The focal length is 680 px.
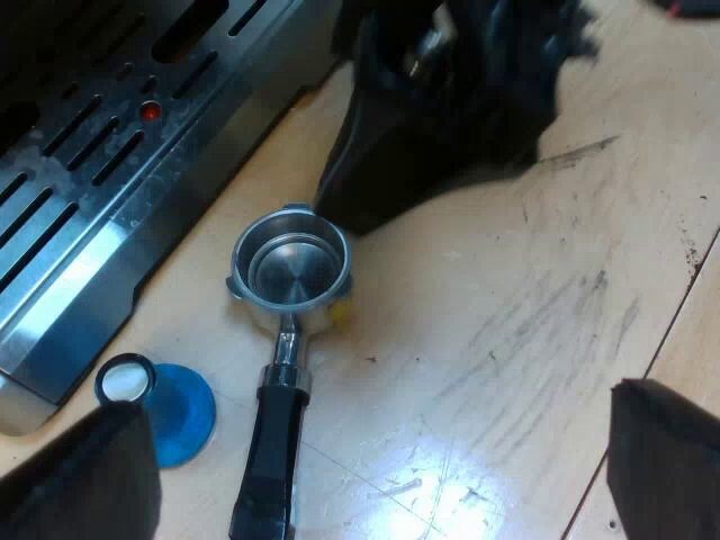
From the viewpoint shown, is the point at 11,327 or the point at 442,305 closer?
the point at 11,327

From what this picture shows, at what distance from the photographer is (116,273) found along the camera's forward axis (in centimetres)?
32.3

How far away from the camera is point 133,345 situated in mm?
354

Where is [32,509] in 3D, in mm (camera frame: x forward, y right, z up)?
(73, -36, -23)

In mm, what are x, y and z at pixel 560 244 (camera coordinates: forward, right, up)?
(385, 108, 24)

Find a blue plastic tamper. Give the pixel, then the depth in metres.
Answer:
[168,411], 0.300 metres

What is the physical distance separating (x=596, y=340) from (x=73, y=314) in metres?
0.260

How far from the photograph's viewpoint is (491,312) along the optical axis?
36.7cm

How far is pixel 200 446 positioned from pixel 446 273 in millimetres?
156

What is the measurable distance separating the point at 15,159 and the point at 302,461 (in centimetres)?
20.1

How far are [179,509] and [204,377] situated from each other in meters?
0.064

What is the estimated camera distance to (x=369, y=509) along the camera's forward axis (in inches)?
12.84

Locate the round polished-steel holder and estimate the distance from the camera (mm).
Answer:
(289, 273), 354 mm

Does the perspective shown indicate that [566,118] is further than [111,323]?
Yes

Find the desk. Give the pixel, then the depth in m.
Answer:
(528, 291), 0.373 m

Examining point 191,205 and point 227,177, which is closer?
point 191,205

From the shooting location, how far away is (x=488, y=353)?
0.358 metres

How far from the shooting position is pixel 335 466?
33.3 centimetres

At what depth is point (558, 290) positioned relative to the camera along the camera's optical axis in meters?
0.374

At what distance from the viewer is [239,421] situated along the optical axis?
1.117ft
